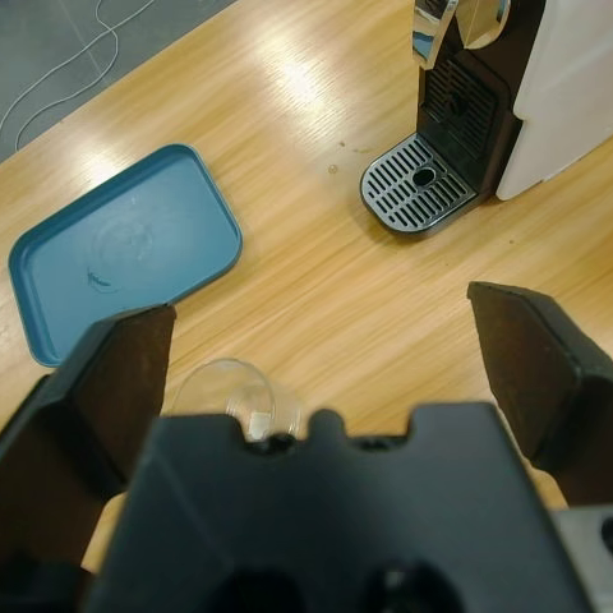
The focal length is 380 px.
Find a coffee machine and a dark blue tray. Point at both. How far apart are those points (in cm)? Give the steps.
Coffee machine: at (529, 82), depth: about 20.7 cm
Dark blue tray: at (152, 235), depth: about 39.3 cm
Gap in the image plane: about 29.4 cm
Depth gap = 39.3 - 20.7 = 18.6 cm
Straight-line distance = sqrt(gap in the image plane^2 + depth gap^2) = sqrt(29.4^2 + 18.6^2) = 34.8 cm
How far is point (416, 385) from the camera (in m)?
0.309
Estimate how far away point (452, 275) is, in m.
0.327
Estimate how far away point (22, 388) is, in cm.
37.5
